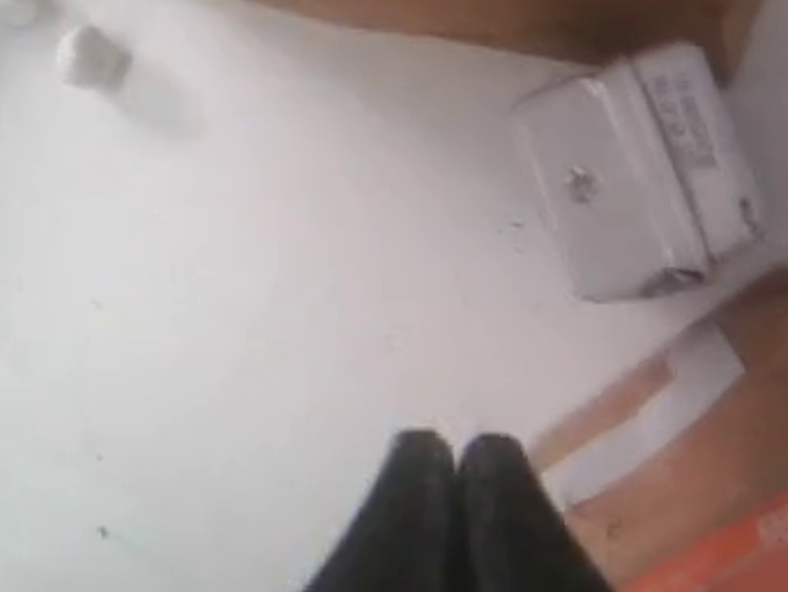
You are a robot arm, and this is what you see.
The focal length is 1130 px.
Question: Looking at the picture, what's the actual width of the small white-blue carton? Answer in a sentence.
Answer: My estimate is 1.7 inches.

